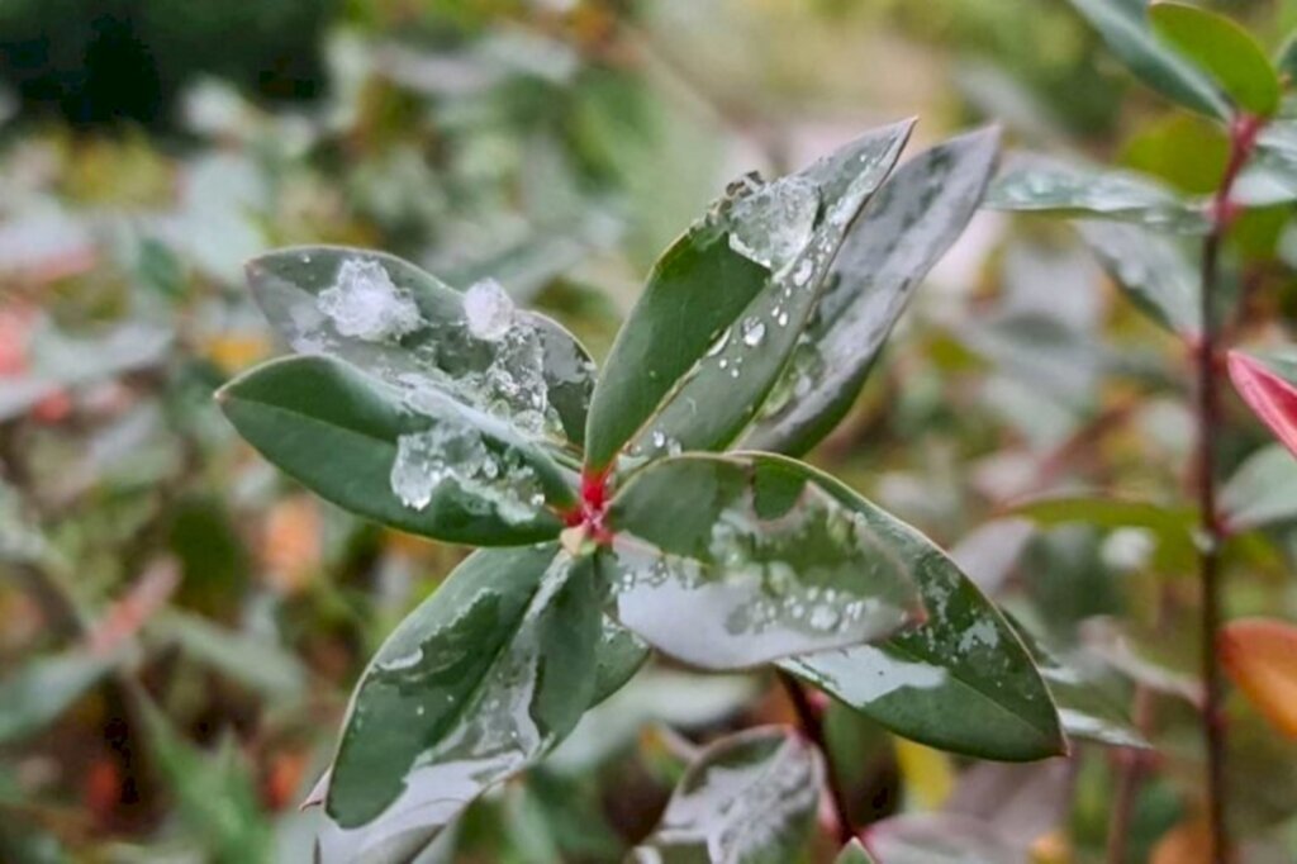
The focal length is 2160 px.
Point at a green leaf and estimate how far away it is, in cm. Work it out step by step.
Pixel: (395, 452)
Edge pixels: (222, 388), (559, 523)
Apparent size = √((559 − 222)² + (523 − 388)²) = 363 px
Actual size ≈ 3.4 cm
Distance = focal length × actual size ÷ apparent size = 2160 × 3.4 ÷ 363 = 20.2 cm
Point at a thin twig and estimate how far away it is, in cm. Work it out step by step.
Pixel: (818, 740)
Edge pixels: (787, 672), (853, 839)
Apparent size = √((853 − 787)² + (839 − 672)²) = 180 px
Actual size ≈ 2.1 cm
Distance = focal length × actual size ÷ apparent size = 2160 × 2.1 ÷ 180 = 25.2 cm
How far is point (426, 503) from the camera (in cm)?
20.3
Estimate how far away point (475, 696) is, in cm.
20.2
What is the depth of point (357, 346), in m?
0.216
